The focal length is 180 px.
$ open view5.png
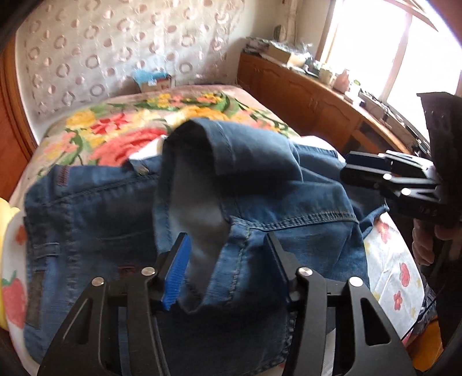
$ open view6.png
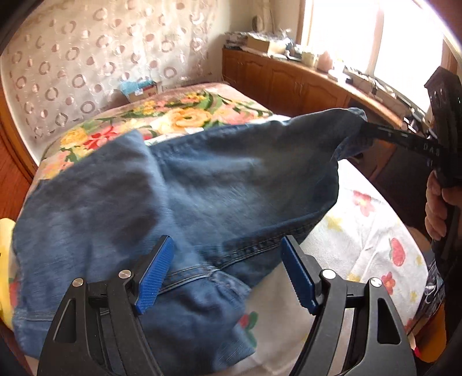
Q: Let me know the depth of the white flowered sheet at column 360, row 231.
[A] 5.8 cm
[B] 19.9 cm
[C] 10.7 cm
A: [B]
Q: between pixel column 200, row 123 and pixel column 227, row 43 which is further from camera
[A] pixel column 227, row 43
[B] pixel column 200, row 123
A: [A]
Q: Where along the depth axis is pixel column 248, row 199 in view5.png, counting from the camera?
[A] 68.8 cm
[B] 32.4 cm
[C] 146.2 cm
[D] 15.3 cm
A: [D]
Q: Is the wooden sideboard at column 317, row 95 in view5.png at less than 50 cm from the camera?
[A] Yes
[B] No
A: [B]
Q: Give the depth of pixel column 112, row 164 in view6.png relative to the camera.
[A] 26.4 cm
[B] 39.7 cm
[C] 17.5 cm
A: [C]
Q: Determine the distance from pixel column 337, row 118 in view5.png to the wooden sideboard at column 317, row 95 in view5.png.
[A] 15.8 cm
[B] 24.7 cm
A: [B]
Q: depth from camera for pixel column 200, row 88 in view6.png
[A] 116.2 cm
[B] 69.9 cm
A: [A]
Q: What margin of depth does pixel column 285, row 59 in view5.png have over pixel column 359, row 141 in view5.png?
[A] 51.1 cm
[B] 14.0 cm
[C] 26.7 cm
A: [C]
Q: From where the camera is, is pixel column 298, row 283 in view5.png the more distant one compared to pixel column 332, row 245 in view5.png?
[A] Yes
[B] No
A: [B]
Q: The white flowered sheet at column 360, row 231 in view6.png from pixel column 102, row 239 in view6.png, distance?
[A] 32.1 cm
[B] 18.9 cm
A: [A]
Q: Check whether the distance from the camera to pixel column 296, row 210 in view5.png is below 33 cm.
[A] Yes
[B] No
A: [A]
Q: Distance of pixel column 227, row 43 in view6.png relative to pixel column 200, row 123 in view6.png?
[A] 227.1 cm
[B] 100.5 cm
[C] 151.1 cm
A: [C]
